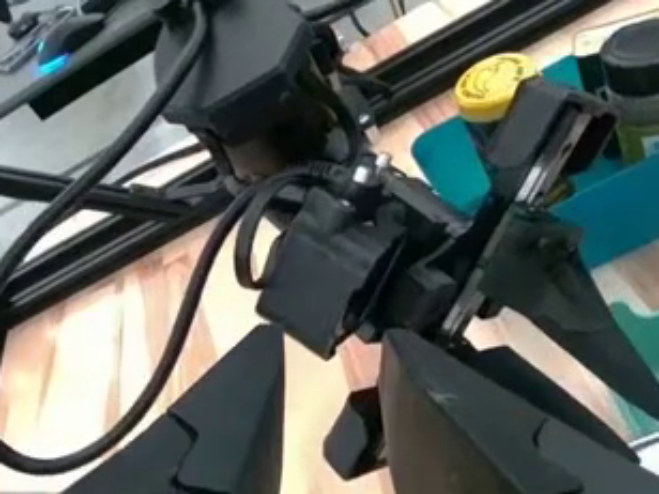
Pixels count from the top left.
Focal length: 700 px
Distance of the spot at pixel <418, 208> from camera < 12 cm? Return a boolean. -> false
Let me know the depth of the spot at pixel <313, 415>. Use cm. -> I'd say 44.5 cm.
The spot at pixel <390, 409> is it farther from camera than the spot at pixel <612, 364>? Return a boolean. -> false
How far does the spot at pixel <456, 140> sit from the spot at pixel <313, 415>? Use cm. -> Close to 20.7 cm.
What distance is the spot at pixel <279, 13> from the camera at? Use cm. -> Looks like 26.0 cm.
How far is the spot at pixel <456, 140> from where the picture was taken? Use cm. -> The camera is 48.1 cm from the spot at pixel <456, 140>.
Where along the depth axis is the spot at pixel <394, 93>, counting from the camera? Use cm. -> I'd estimate 63.6 cm.
